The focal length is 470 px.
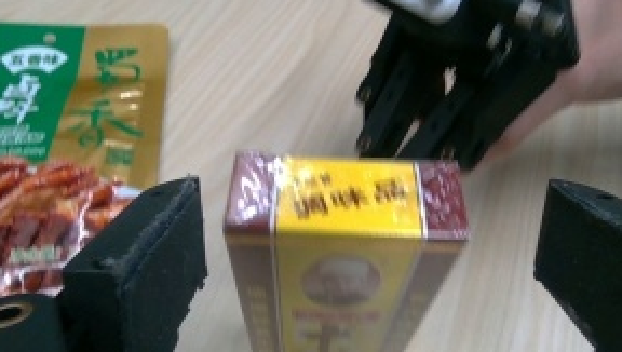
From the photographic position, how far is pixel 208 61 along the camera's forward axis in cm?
34.1

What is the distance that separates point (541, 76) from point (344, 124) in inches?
5.68

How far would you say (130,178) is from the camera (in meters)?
0.264

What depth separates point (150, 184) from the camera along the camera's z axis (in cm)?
26.1

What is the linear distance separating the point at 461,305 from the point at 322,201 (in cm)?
14.2

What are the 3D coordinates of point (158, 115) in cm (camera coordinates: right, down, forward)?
(-9.5, -3.8, 29.9)

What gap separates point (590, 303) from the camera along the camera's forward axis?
0.262 feet

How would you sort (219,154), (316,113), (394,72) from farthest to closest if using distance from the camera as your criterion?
(316,113) > (219,154) > (394,72)

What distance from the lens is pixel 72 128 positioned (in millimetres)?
282

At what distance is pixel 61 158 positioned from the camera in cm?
26.5

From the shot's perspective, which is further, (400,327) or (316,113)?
(316,113)

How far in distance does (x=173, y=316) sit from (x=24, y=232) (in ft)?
0.614

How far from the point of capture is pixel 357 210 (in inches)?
4.44

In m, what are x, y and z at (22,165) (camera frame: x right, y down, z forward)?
(-0.155, -0.006, 0.259)

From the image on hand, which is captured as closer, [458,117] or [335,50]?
[458,117]

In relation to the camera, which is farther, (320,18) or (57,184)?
(320,18)

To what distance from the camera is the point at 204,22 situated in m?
0.373

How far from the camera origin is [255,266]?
124 mm

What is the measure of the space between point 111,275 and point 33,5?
39.9cm

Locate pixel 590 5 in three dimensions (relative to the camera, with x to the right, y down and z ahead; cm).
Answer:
(11.9, -7.3, 19.4)

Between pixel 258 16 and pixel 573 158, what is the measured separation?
25.8 centimetres

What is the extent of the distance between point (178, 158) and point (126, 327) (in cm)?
22.1

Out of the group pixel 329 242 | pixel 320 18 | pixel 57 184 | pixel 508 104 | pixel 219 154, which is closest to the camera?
pixel 329 242
